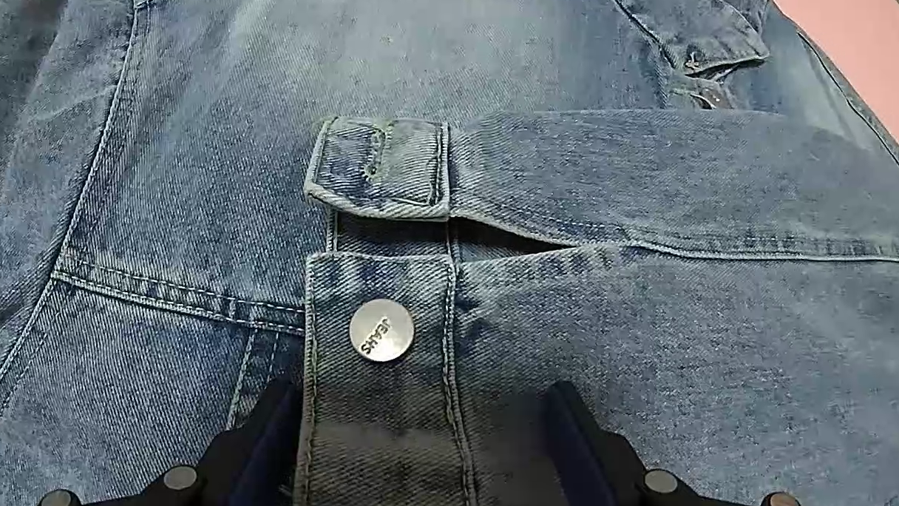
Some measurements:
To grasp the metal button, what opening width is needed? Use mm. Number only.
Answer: 15
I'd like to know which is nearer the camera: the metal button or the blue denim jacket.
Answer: metal button
